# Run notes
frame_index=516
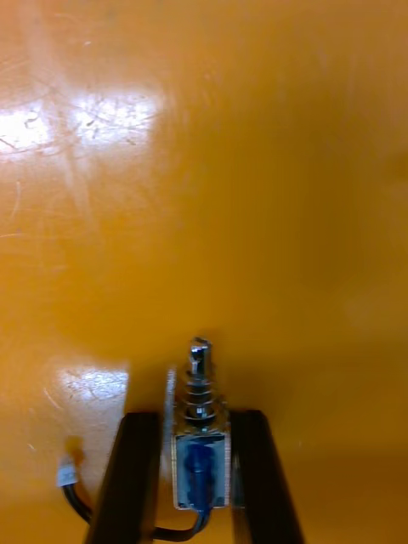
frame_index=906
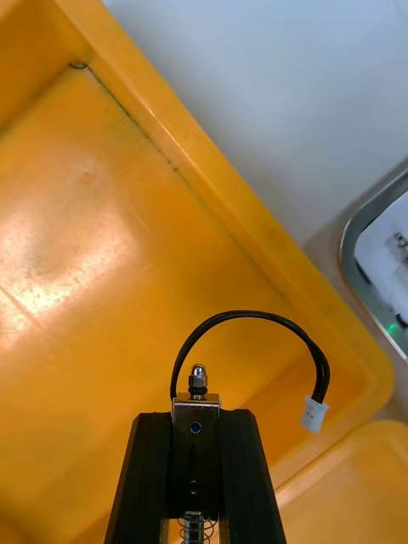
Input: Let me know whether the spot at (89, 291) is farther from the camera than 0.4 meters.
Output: No.
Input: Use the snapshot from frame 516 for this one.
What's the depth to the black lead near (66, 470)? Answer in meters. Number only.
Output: 0.103
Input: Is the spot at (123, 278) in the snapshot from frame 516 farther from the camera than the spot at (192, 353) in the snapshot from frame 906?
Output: No.
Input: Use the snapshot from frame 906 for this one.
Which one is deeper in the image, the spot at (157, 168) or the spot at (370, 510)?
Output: spot at (370, 510)
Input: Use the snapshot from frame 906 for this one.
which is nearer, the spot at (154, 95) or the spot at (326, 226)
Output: spot at (154, 95)
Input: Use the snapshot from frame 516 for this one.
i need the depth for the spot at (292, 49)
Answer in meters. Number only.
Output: 0.066
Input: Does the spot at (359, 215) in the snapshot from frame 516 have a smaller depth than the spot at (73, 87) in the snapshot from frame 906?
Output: Yes.
